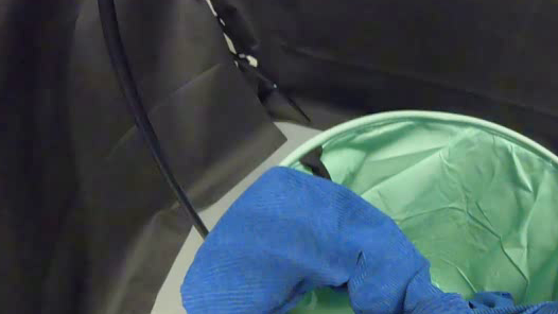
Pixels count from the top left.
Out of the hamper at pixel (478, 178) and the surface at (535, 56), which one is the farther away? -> The surface at (535, 56)
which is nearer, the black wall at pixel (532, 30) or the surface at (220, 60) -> The black wall at pixel (532, 30)
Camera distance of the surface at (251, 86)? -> 1.018 metres
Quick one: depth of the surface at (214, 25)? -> 0.885 metres
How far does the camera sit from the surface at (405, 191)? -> 0.411 metres
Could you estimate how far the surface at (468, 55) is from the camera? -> 0.708 metres
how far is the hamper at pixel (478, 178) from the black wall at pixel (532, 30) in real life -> 0.511 metres
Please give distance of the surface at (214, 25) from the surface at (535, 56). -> 0.835 metres
